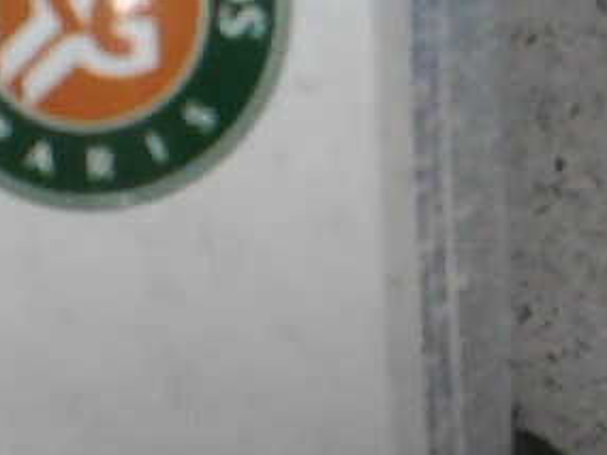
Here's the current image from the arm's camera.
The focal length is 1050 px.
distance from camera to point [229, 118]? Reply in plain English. The z-distance from the camera to point [229, 118] is 0.074 m.
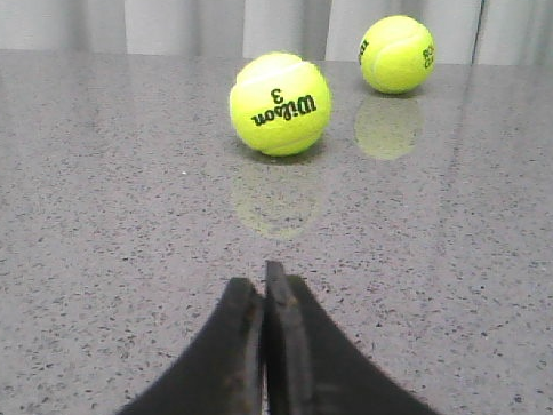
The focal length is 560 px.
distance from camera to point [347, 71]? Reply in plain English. The z-distance from the camera to point [347, 71] is 0.599 m.
